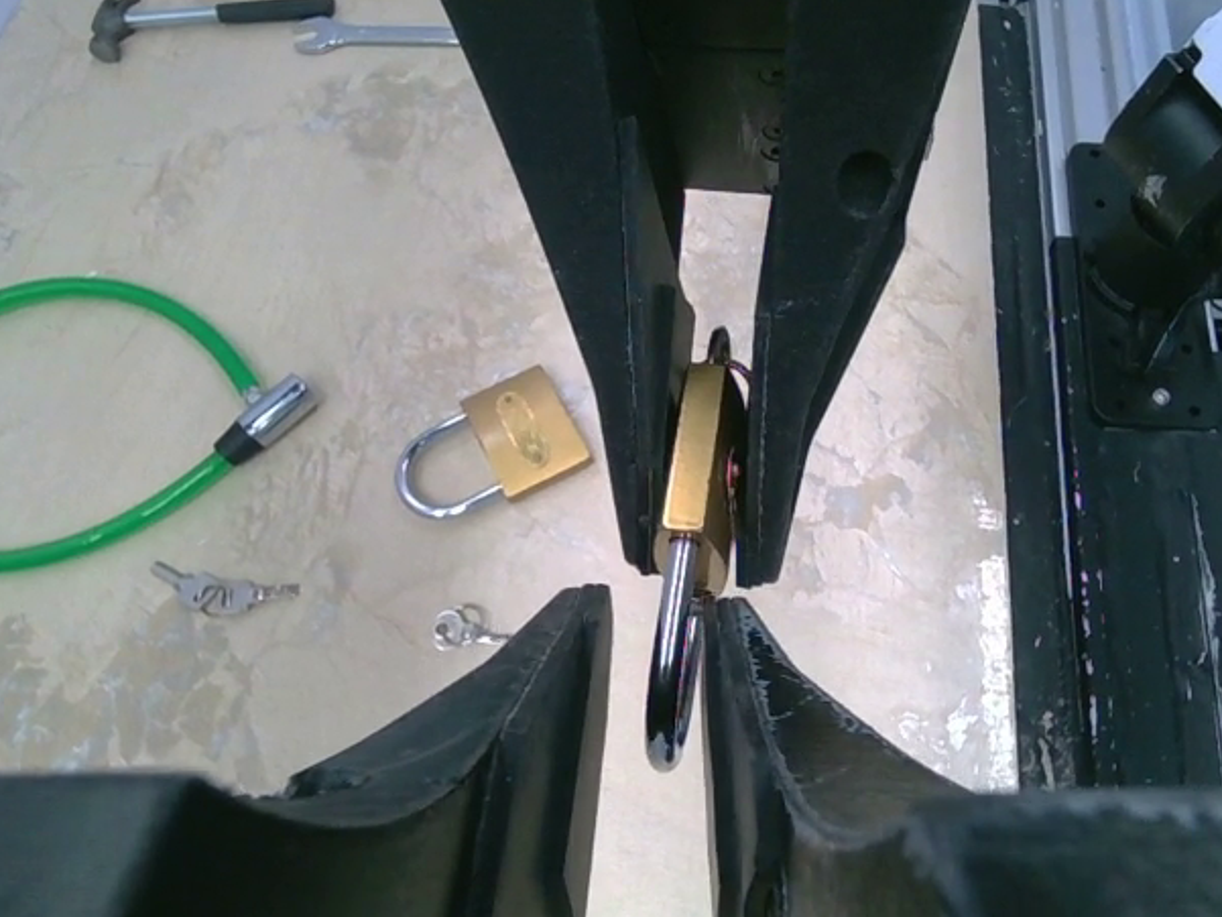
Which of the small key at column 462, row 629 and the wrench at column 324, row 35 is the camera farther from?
The wrench is farther.

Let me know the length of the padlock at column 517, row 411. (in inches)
close to 4.0 inches

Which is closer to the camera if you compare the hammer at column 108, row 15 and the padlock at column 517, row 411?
Should be the padlock.

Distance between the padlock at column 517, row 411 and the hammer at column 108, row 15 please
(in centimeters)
They're about 45.4 centimeters apart.

